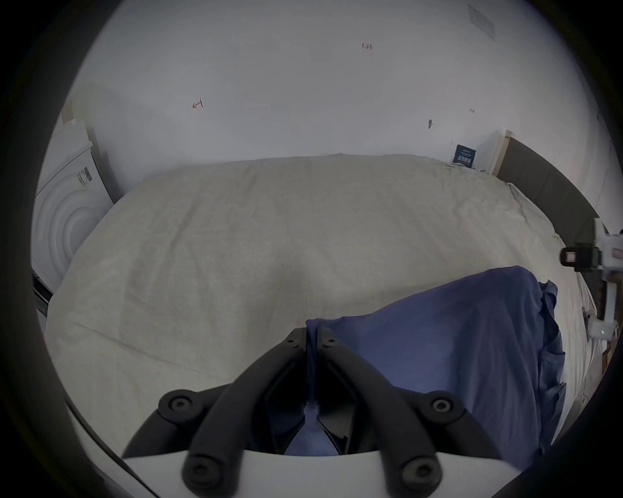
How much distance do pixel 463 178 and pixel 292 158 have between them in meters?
0.703

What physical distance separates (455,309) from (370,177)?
16.59 inches

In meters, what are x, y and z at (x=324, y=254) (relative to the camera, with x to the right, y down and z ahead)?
(0.019, 0.008, 0.288)

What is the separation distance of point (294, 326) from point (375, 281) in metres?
0.130

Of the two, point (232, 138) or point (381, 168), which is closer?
point (381, 168)

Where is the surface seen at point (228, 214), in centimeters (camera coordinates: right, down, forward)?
(-17.8, -7.5, 36.3)

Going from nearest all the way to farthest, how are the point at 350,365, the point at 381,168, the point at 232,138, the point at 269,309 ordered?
the point at 350,365, the point at 269,309, the point at 381,168, the point at 232,138

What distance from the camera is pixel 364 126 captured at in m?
0.625

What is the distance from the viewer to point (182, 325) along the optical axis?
0.195m

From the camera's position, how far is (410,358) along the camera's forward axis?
0.534 ft

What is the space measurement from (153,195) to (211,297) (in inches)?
20.40

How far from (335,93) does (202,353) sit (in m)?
0.819

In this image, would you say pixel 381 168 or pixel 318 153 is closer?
pixel 381 168

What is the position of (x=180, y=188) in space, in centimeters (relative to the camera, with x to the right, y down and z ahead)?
(-42.3, -19.8, 47.5)

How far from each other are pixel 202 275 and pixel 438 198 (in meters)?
0.584

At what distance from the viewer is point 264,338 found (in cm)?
19.6

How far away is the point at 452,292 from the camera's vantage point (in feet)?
0.679

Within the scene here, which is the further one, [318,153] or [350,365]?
[318,153]

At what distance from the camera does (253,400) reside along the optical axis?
0.046m

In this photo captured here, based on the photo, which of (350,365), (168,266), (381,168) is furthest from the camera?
(381,168)

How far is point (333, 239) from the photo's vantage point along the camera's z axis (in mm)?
312

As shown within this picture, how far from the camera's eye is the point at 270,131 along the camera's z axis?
2.005ft

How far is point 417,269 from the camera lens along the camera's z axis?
266mm
